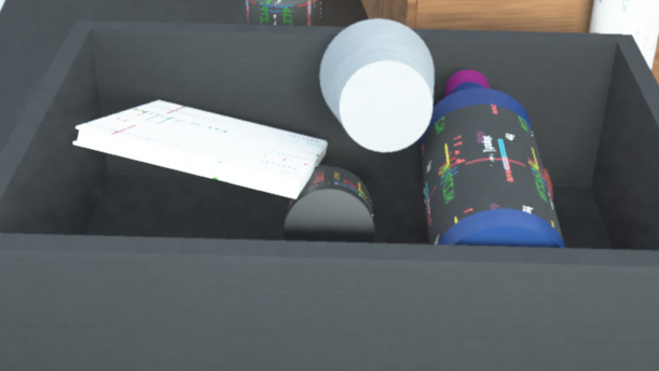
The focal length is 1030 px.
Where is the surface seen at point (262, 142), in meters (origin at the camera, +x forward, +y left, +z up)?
(0.615, 0.040, 0.026)

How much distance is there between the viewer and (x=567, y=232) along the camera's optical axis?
2.307 ft

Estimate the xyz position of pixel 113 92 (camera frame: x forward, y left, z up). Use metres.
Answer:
(0.718, 0.151, 0.065)

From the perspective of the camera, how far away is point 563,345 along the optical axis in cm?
50.9

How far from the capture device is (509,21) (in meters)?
0.84

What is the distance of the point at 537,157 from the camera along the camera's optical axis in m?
0.58

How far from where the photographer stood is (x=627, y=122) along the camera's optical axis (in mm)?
658

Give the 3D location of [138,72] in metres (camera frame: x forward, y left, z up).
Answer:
(0.709, 0.132, 0.078)

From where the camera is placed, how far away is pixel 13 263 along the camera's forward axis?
0.49 m

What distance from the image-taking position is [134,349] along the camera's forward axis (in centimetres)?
51.8

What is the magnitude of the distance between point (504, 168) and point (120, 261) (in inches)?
8.09

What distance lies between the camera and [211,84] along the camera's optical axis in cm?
71.3

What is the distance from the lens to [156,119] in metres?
0.61

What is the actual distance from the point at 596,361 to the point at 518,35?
261mm
